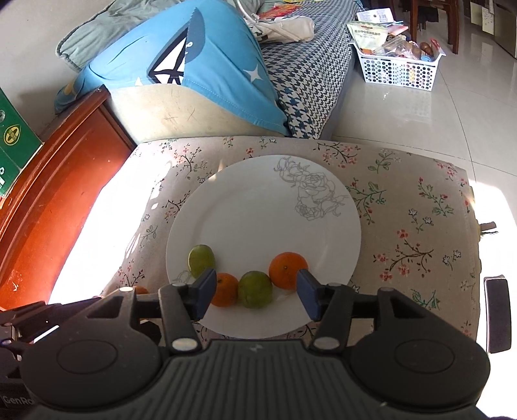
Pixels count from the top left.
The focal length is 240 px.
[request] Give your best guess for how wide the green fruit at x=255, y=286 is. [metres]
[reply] 0.029 m
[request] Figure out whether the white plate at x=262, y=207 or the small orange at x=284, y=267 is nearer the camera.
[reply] the small orange
